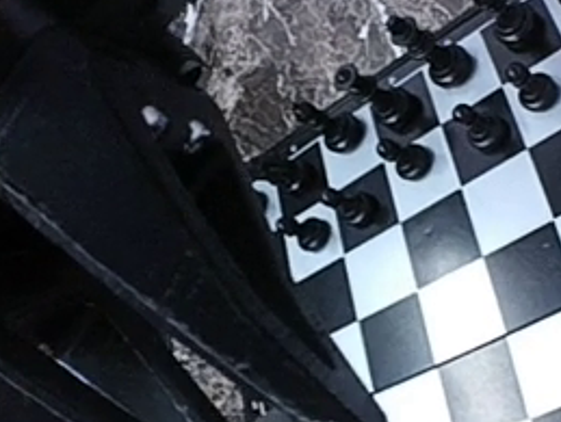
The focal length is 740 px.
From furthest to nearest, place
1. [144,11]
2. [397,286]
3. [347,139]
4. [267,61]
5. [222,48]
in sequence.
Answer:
1. [222,48]
2. [267,61]
3. [347,139]
4. [397,286]
5. [144,11]

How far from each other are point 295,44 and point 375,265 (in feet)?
0.536

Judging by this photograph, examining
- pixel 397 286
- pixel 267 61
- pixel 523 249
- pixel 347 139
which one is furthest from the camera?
pixel 267 61

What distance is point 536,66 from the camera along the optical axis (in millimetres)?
278

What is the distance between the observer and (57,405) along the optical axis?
0.109 meters

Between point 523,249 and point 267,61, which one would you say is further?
point 267,61

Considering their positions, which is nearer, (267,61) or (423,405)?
(423,405)

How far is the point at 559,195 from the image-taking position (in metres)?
0.256

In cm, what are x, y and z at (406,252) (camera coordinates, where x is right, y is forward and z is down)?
(5.1, 30.0, 1.7)

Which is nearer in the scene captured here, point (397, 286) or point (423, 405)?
point (423, 405)

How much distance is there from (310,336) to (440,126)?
0.195 metres

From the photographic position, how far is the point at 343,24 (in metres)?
0.393

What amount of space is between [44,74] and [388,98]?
0.234 m

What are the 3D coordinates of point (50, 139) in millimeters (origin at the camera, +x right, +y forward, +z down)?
(-32, 99, -10)

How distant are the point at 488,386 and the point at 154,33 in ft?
0.591

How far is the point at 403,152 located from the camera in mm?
303

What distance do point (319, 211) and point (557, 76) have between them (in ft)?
0.413

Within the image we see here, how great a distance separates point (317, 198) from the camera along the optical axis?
0.337 m

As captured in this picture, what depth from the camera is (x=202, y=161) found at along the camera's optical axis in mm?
143

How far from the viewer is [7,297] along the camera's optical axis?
12.2 cm

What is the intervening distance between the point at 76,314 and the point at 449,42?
8.92 inches

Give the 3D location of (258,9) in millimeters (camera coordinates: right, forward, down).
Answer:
(-14, 455, -126)

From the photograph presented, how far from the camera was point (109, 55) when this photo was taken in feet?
0.354
